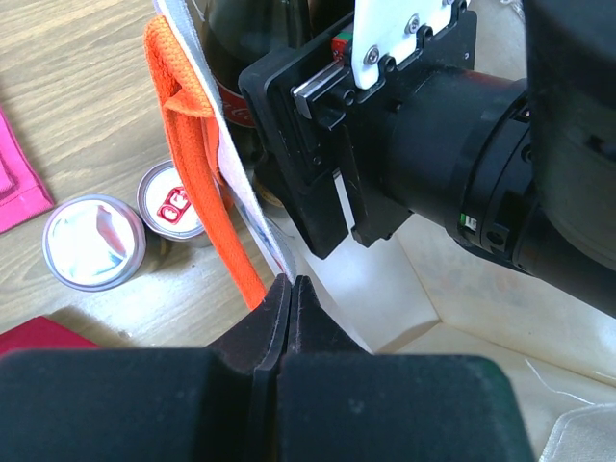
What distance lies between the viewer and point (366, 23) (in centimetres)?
11.3

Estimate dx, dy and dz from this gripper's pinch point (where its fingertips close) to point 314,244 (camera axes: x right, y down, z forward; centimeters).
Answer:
(0.8, -1.4, 4.0)

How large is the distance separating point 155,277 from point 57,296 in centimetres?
8.6

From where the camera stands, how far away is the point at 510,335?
0.980ft

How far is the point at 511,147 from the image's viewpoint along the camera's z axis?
11.0cm

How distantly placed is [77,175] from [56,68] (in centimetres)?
10.4

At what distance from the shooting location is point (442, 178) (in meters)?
0.126

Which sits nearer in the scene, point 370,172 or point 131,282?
point 370,172

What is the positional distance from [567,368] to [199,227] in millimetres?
269

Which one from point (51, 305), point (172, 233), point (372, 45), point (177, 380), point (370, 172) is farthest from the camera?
point (51, 305)

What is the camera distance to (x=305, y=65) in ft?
0.411

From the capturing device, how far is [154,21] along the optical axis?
125mm

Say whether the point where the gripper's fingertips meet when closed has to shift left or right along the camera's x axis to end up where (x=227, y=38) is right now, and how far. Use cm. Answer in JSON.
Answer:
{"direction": "left", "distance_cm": 3.5}

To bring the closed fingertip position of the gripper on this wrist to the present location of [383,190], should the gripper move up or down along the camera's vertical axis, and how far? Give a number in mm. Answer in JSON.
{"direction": "up", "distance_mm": 38}

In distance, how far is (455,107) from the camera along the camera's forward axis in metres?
0.123

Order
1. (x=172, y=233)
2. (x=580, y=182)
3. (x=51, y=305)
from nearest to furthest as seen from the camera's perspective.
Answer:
(x=580, y=182)
(x=172, y=233)
(x=51, y=305)

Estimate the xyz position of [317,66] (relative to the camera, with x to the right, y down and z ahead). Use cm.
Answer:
(0.2, -5.8, 12.8)

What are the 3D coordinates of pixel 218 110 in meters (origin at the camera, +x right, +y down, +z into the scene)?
(-0.031, -0.042, 0.126)

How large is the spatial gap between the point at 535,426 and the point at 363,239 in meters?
0.150

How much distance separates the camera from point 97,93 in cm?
35.9

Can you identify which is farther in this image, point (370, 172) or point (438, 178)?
point (370, 172)

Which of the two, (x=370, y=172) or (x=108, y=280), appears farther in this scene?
(x=108, y=280)

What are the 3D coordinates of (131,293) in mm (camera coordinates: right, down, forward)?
(-169, 54, 353)

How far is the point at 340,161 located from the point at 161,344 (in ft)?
0.956

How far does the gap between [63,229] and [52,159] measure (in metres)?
0.181

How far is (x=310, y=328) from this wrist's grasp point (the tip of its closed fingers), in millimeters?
59

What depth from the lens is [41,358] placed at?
33 millimetres
